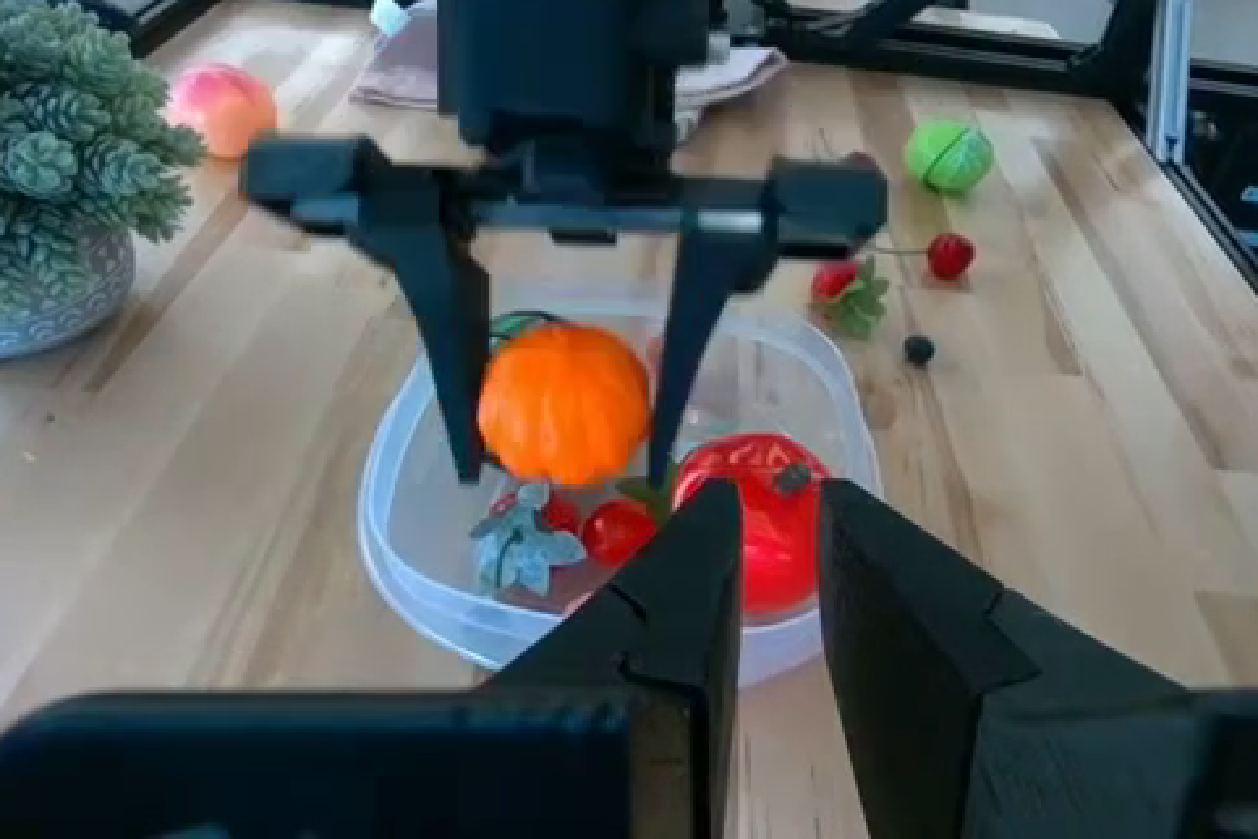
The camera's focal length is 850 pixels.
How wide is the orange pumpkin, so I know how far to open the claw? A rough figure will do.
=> around 5 centimetres
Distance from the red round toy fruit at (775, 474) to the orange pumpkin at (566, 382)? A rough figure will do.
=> around 8 centimetres
